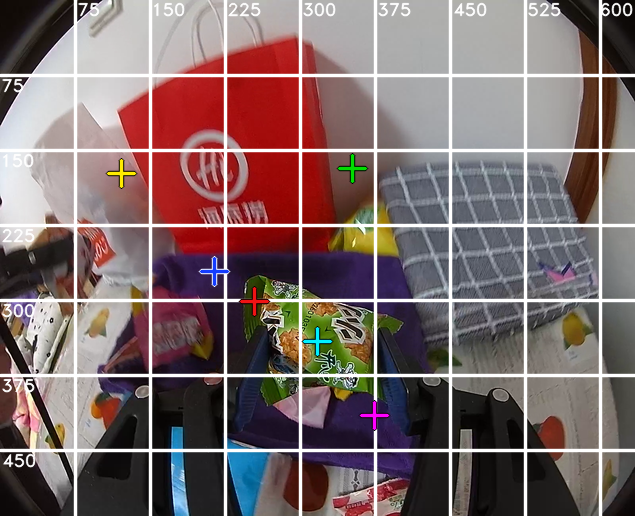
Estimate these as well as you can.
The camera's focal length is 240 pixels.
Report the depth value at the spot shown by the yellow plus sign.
~24.6 centimeters.

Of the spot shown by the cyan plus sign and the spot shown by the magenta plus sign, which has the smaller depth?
The spot shown by the cyan plus sign.

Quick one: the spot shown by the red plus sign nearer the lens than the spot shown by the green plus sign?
Yes.

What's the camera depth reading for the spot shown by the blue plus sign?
~31.1 centimeters.

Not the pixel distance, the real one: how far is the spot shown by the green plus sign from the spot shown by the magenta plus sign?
~30.5 centimeters.

